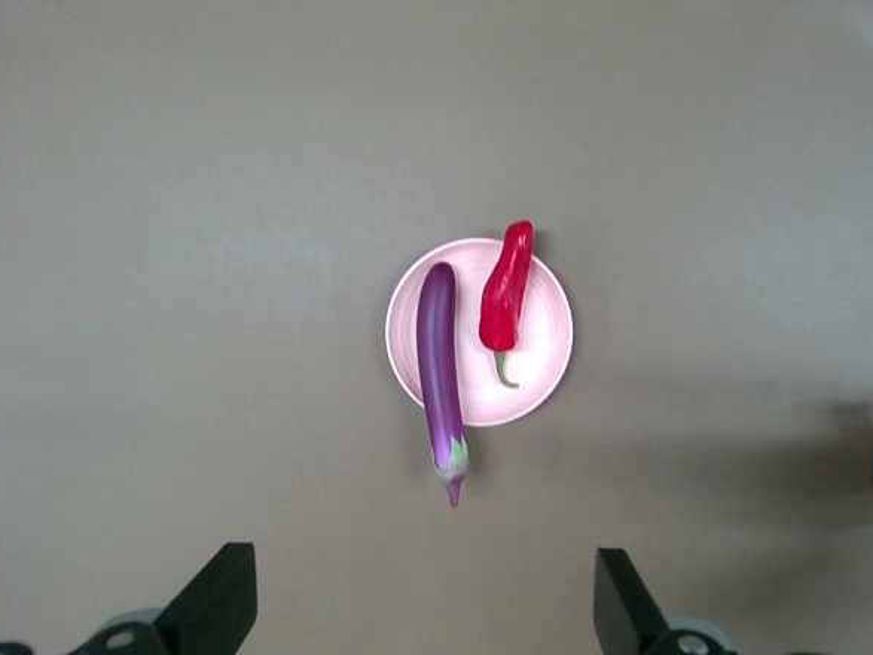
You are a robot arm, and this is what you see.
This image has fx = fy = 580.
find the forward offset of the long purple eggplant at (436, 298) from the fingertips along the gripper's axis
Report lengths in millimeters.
431 mm
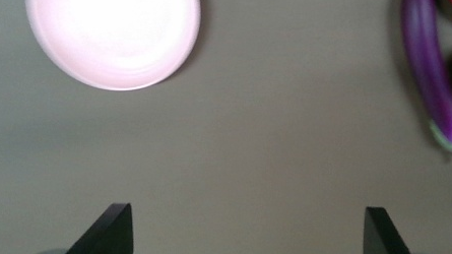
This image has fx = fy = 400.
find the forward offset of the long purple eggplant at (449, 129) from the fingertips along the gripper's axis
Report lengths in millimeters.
323 mm
